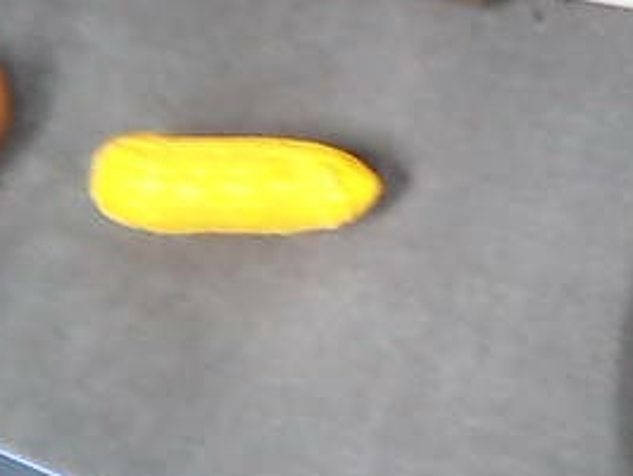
Point (265, 341) sits 0.460 metres from the camera.
The camera sees point (539, 312) at a depth of 0.415 metres.
Point (86, 132) is at a depth of 0.535 metres.
Along the camera's viewing axis, point (86, 265) is 0.511 metres out.
Seen from the camera, point (24, 465) lies at a depth of 0.494 metres.
Along the camera's viewing axis, point (355, 32) is 0.489 metres out.
